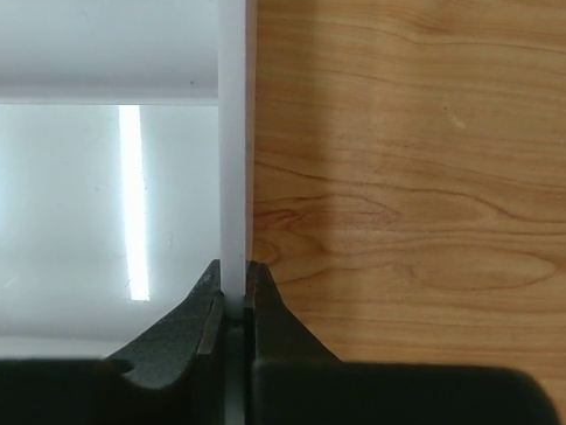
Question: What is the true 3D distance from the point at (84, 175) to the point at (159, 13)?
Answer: 52 mm

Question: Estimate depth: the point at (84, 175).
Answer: 149 mm

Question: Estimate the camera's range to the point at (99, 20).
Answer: 135 mm

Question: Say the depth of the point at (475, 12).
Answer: 135 mm

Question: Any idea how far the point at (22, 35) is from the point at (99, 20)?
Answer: 23 mm

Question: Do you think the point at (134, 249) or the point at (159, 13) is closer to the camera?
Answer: The point at (159, 13)

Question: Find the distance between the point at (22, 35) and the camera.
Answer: 136 mm

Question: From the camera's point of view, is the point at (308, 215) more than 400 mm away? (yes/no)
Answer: No

